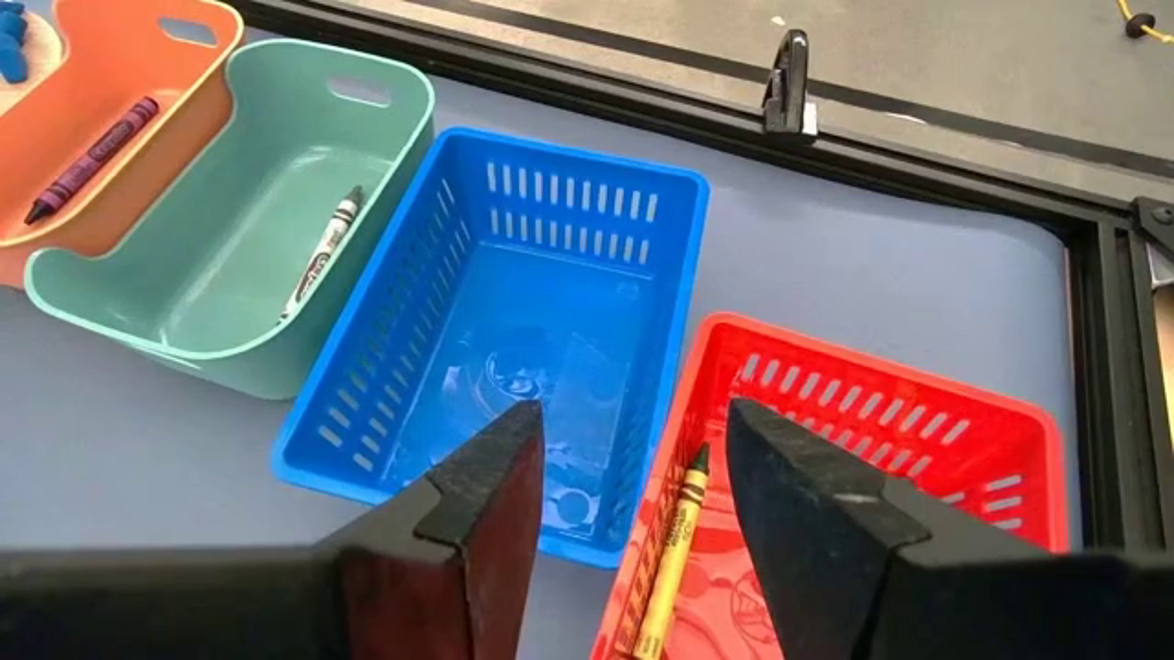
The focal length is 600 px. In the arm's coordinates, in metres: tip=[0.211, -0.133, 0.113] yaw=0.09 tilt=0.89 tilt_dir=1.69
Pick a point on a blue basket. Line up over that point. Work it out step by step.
Blue basket: pixel (505, 349)
Where the gripper would land: (630, 516)
Error right in the image ~ -0.049 m
Error up in the image ~ 0.083 m
Image right, in the arm's axes = (cos(yaw), sin(yaw)) = (cos(0.09), sin(0.09)) = (0.996, 0.090)
Image up, in the arm's axes = (-sin(yaw), cos(yaw)) = (-0.090, 0.996)
Move = error right * image right + error up * image up = -0.049 * (0.996, 0.090) + 0.083 * (-0.090, 0.996) = (-0.056, 0.078) m
Goal = tip + move = (0.211, -0.133) + (-0.056, 0.078) = (0.155, -0.055) m
Distance to move = sqrt((-0.056)**2 + 0.078**2) = 0.096 m
Lined up to begin with (within 0.02 m)? 0.096 >= 0.02, so no
